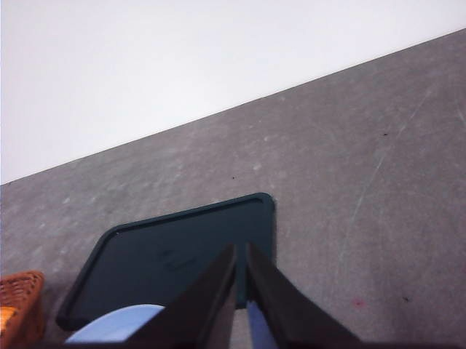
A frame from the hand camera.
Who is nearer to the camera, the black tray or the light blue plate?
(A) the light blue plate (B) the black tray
A
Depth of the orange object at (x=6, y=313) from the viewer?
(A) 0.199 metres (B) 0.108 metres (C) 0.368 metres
C
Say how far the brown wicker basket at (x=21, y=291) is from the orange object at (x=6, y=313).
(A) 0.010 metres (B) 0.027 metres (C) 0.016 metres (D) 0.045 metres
B
